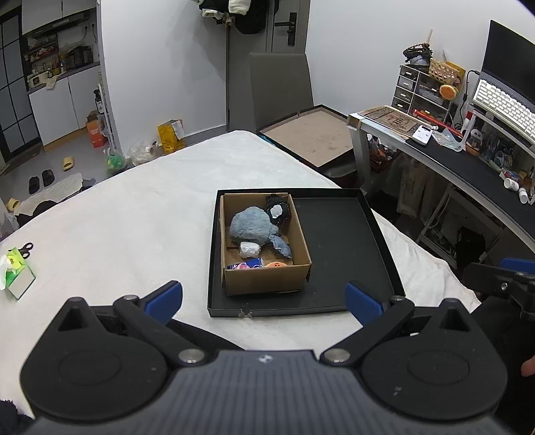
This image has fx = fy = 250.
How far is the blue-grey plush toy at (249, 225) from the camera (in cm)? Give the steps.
Actual span ≈ 8.1 cm
Edge pixels: (239, 212), (263, 244)
Apparent span = √((263 - 239)² + (244 - 212)²) = 40 px
Depth = focal length · actual span / apparent span = 250 · 8.1 / 40 = 50.6 cm
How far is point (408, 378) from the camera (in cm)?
4.5
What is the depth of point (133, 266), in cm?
49.0
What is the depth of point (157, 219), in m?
0.598
